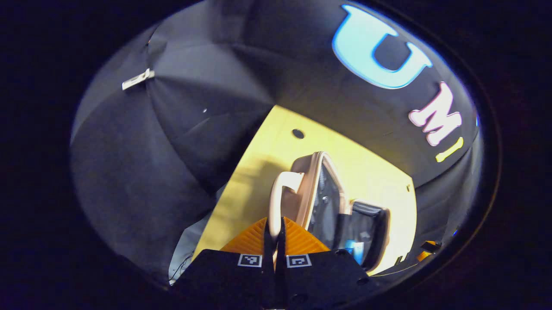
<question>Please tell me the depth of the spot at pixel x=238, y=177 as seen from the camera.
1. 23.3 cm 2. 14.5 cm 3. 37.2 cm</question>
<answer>3</answer>
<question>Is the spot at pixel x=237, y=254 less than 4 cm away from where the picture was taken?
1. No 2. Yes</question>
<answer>1</answer>
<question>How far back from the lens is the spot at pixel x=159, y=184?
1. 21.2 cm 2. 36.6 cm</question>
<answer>2</answer>
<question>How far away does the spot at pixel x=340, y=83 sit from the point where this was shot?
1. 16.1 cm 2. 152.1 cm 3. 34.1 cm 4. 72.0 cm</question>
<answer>3</answer>
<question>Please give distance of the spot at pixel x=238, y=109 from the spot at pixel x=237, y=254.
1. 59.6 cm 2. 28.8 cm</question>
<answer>1</answer>
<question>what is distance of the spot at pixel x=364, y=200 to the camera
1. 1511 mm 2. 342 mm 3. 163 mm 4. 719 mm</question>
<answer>2</answer>
